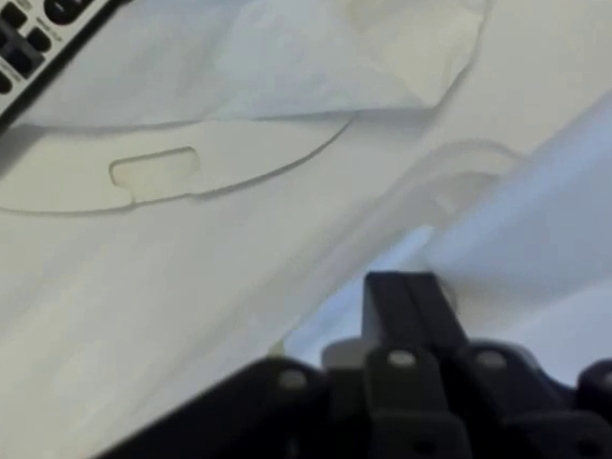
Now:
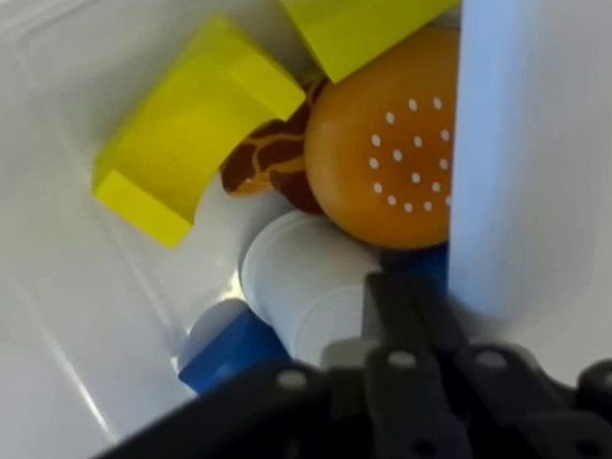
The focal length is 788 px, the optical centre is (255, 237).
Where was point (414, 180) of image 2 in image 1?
hidden
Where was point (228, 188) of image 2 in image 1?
out of view
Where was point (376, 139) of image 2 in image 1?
hidden
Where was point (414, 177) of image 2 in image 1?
hidden
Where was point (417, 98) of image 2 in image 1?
hidden
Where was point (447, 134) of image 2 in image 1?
hidden
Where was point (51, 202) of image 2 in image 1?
out of view
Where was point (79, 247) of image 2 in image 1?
out of view
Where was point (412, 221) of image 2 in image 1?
out of view
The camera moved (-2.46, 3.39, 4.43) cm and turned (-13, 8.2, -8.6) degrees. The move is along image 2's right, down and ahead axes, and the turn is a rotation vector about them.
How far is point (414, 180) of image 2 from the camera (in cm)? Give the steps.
Match in image 1: hidden, so can't triangulate
Depth ≈ 23.5 cm
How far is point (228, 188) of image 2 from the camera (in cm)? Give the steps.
Match in image 1: out of view, so can't triangulate
Depth ≈ 24.9 cm
